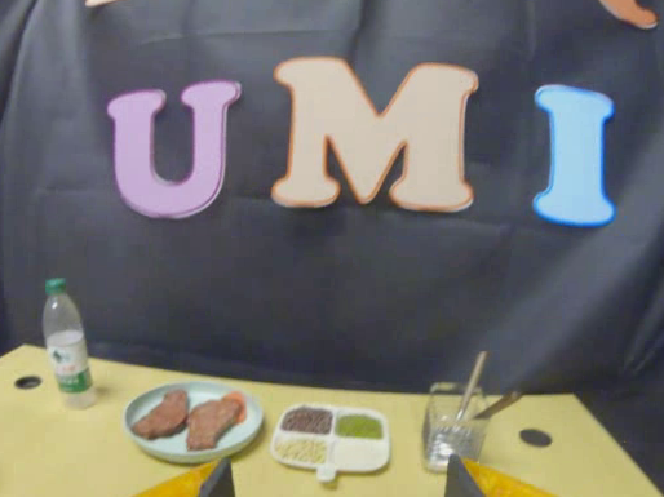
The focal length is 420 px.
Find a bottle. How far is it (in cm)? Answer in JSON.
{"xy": [61, 318], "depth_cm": 53.5}
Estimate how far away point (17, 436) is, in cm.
45.9
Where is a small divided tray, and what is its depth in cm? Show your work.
Location: (326, 440)
Edge pixels: (272, 435), (389, 448)
Size in pixels = sqrt((389 - 272)^2 + (448 - 435)^2) = 118 px
Real size: about 16.0 cm
Depth = focal length * real size / size in pixels = 420 * 16.0 / 118 = 56.9 cm
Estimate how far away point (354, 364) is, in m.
0.744
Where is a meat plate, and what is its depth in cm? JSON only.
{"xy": [206, 393], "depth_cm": 65.2}
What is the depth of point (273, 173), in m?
0.649
